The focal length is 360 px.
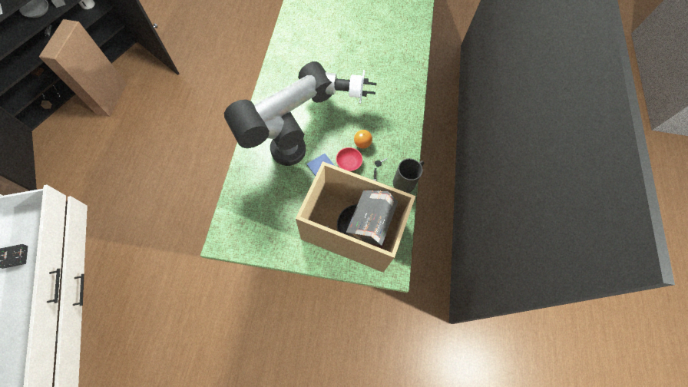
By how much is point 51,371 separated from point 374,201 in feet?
4.243

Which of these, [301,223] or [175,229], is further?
[175,229]

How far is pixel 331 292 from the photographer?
1783 mm

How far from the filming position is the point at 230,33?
7.968 ft

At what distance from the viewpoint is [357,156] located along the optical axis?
134.9 cm

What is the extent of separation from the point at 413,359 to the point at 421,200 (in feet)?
2.662

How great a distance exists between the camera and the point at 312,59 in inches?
60.64

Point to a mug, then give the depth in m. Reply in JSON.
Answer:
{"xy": [408, 172], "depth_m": 1.321}

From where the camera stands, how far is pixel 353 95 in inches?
51.55

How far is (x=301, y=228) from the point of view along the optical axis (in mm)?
1095

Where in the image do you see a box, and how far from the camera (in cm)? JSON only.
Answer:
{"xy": [372, 216], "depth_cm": 102.1}

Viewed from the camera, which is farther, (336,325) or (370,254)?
(336,325)

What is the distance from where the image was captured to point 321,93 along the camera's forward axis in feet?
4.294

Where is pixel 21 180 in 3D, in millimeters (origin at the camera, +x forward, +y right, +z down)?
(1844, -1659, -65)

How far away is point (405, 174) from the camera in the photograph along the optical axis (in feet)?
4.379

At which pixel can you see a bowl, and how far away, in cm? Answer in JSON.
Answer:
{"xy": [348, 159], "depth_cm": 135.1}

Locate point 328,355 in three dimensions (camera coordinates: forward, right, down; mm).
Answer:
(1672, -74, 755)

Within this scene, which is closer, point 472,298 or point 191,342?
point 472,298

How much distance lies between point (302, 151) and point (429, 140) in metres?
1.078

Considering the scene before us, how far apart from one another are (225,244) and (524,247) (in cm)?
97.4
